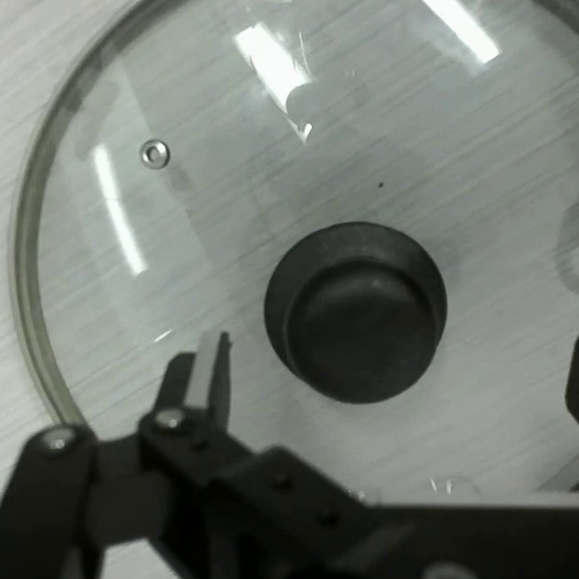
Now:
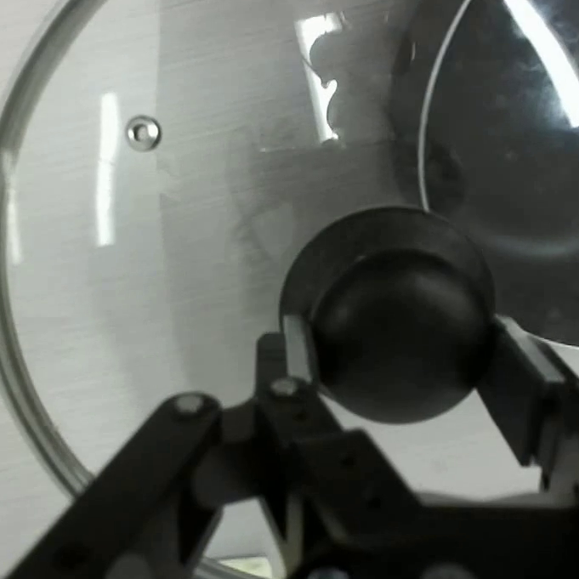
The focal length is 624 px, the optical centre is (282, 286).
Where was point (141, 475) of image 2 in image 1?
on the gripper
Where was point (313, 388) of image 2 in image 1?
on the gripper
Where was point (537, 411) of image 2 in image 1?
on the gripper
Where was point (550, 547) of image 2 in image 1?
on the gripper
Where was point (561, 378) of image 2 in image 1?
on the gripper
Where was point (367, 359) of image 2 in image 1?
moved
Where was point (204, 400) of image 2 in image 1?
on the gripper
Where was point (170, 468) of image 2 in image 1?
on the gripper
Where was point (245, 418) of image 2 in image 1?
on the gripper
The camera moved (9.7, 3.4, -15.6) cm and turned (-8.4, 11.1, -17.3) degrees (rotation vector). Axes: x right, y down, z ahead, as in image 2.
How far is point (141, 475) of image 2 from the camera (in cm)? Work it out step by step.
Same point in image 1: it moves with the camera, so can't triangulate
Depth ≈ 9.9 cm
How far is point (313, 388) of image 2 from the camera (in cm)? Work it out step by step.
Same point in image 1: it moves with the camera, so can't triangulate
Depth ≈ 12.7 cm
